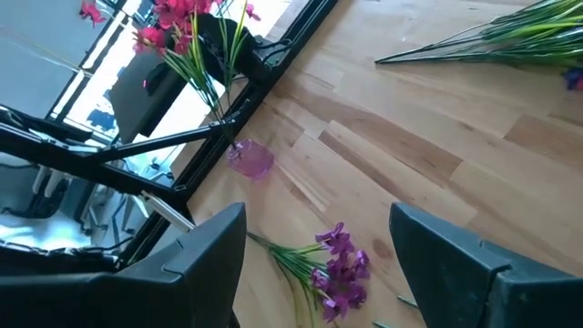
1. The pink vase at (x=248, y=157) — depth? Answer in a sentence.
Measured from the camera, the pink vase at (x=248, y=157) is 54.4 centimetres away.
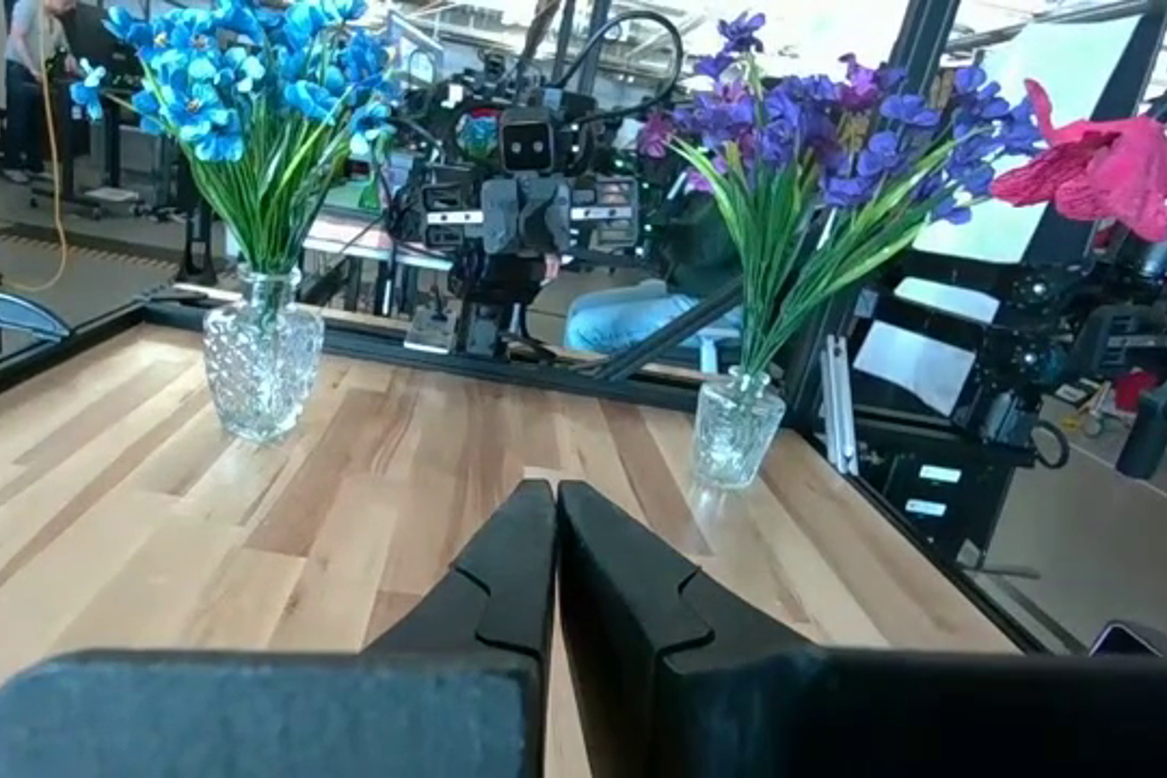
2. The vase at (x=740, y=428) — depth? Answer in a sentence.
Measured from the camera, the vase at (x=740, y=428) is 56.6 centimetres away.
